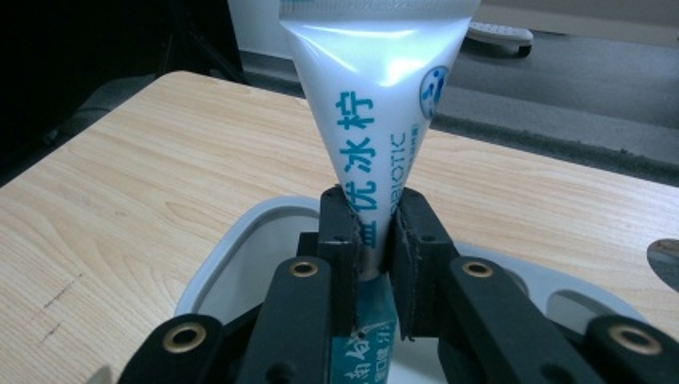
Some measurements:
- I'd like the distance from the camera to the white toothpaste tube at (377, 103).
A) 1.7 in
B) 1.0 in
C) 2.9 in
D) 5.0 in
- C)
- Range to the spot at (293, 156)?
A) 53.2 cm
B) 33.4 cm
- B)
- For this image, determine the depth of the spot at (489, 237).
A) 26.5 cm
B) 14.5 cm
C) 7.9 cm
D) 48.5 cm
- A)
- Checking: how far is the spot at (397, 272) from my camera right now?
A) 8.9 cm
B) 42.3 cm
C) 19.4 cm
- A)
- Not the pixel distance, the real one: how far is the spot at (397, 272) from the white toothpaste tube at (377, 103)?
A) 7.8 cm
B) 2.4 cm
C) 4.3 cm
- C)
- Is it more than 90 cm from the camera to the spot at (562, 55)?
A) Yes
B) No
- A)
